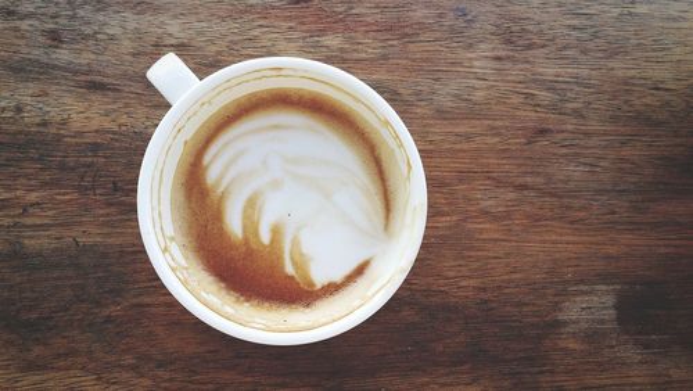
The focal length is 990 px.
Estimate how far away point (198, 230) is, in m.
0.343
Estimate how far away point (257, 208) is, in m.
0.344
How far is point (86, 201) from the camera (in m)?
0.352
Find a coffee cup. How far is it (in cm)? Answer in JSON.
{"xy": [279, 197], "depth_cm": 34.5}
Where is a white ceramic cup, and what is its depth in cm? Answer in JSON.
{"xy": [162, 180], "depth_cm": 33.4}
